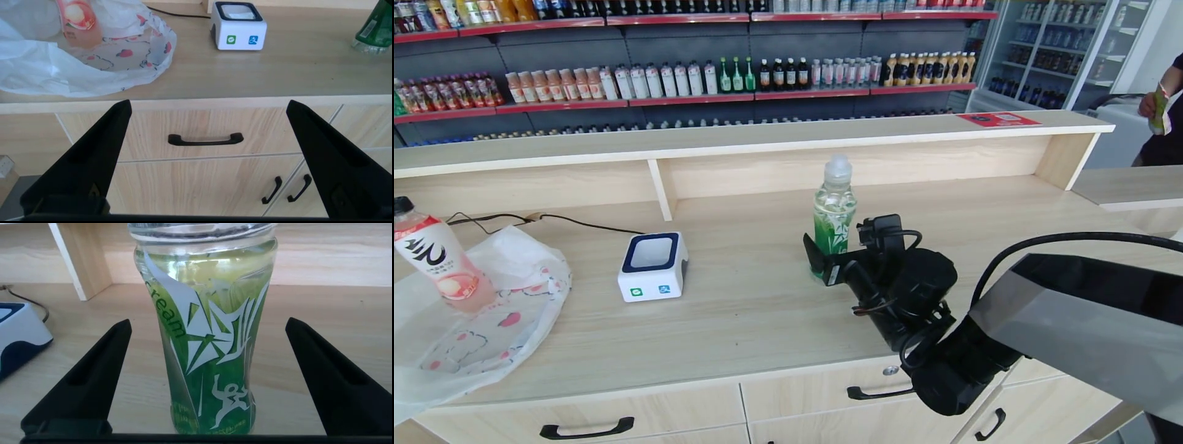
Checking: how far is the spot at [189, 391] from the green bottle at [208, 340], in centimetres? Roughly 4.0 cm.
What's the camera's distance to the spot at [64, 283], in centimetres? Roughly 53.1 cm.
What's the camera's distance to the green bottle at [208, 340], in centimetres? Roughly 9.2 cm.
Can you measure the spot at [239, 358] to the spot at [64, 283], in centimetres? Roughly 58.8 cm.
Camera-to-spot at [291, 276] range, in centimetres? Roughly 40.6 cm.
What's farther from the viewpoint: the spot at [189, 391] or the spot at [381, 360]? The spot at [381, 360].
